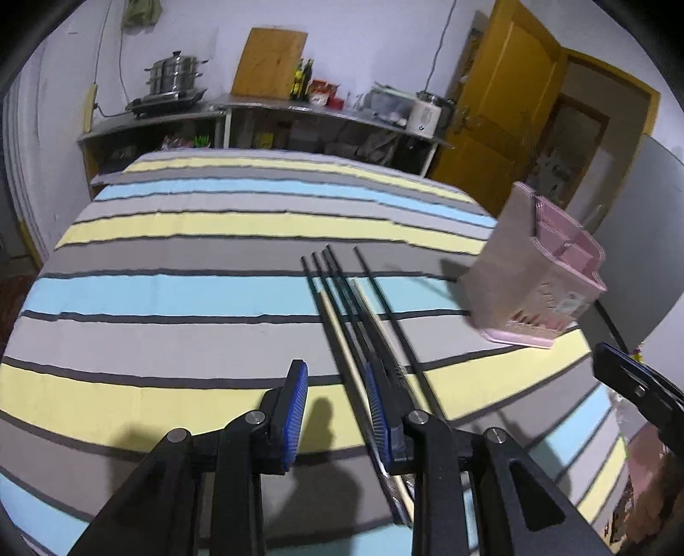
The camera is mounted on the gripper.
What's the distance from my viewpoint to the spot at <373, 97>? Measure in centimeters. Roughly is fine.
117
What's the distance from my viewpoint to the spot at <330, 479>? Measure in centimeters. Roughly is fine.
13
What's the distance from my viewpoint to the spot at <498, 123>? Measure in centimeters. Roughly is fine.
112
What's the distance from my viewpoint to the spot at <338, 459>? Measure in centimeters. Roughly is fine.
14
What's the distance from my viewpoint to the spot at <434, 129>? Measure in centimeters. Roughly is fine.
105
